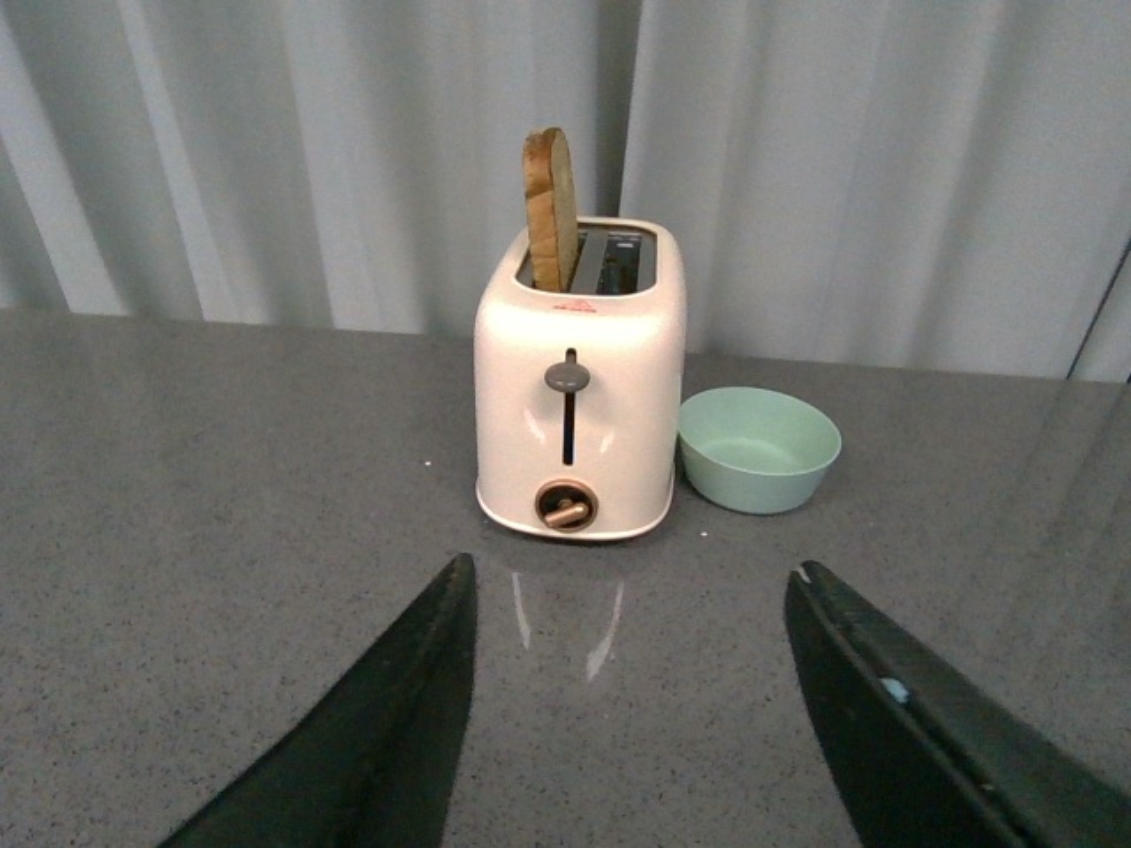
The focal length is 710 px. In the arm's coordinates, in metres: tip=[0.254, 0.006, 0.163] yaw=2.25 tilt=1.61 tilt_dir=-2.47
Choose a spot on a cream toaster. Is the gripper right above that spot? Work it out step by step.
Cream toaster: pixel (578, 416)
Spot straight below the gripper: below the picture
Gap right in the picture ≈ 0.005 m
Gap up in the picture ≈ 0.280 m
Picture right, in the arm's axes = (cos(yaw), sin(yaw)) = (cos(2.25), sin(2.25)) = (-0.628, 0.778)
Picture up, in the arm's axes = (-sin(yaw), cos(yaw)) = (-0.778, -0.628)
Move = gap right × picture right + gap up × picture up = 0.005 × (-0.628, 0.778) + 0.280 × (-0.778, -0.628) = (-0.221, -0.172) m
Goal = tip + move = (0.254, 0.006) + (-0.221, -0.172) = (0.033, -0.166) m
Length of the move = √((-0.221)² + (-0.172)²) = 0.280 m
Lined up (within 0.02 m)? 0.280 ≥ 0.02, so no
